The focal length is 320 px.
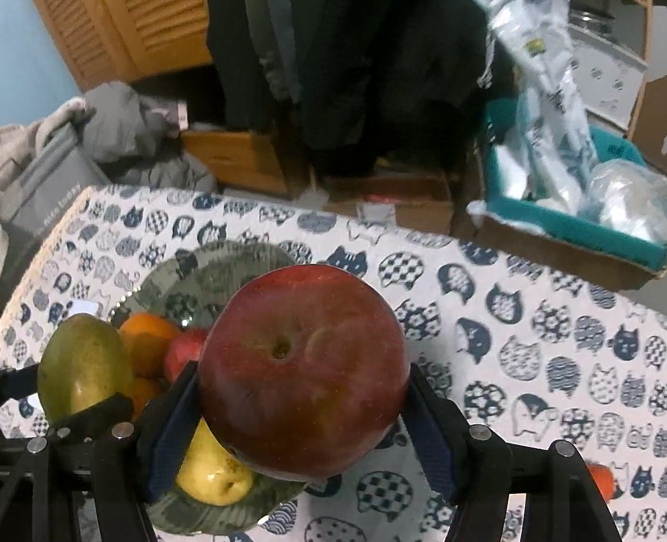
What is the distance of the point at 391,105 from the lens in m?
0.50

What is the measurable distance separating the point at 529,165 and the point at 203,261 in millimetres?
467

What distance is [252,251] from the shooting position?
0.31 metres

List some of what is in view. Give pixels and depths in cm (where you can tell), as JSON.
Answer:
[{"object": "teal bin", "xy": [575, 220]}, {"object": "big red apple", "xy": [302, 371], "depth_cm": 8.0}, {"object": "yellow fruit", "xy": [214, 474], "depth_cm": 15.7}, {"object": "mango", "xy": [82, 366], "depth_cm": 12.2}, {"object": "small red apple", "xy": [183, 353]}]

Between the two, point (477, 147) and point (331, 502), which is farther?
point (477, 147)

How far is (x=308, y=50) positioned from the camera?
36.8 centimetres

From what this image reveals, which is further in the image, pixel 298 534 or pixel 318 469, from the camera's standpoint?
pixel 298 534

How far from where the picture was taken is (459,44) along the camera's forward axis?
346 mm

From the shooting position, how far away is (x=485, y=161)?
0.41 metres

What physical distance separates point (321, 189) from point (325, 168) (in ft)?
0.40

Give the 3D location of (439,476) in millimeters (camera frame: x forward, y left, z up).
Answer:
(69, -30, -54)

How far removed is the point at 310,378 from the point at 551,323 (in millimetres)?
255

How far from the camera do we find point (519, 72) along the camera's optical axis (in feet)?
1.02

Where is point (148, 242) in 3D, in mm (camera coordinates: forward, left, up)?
(358, 233, 39)

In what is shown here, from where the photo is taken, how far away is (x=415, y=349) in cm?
22.7

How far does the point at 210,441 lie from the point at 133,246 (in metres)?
0.29

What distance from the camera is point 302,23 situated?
33.6 cm

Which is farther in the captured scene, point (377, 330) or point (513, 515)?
point (513, 515)
